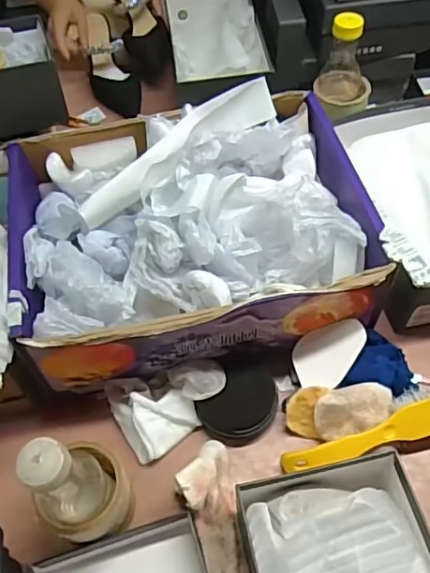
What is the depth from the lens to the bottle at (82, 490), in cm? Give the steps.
Edge pixels: (19, 480), (129, 480)
Real size parallel to the image plane ≈ 9.9 cm
Size in pixels = 129 − 19 = 110 px
Focal length ≈ 560 px
Depth = focal length × real size / size in pixels = 560 × 9.9 / 110 = 50.4 cm
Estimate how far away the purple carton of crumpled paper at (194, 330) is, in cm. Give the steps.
Edge pixels: (7, 286), (381, 217)
Real size parallel to the image plane ≈ 45.7 cm
Size in pixels = √((381 − 7)² + (286 − 217)²) = 380 px
Depth = focal length × real size / size in pixels = 560 × 45.7 / 380 = 67.3 cm
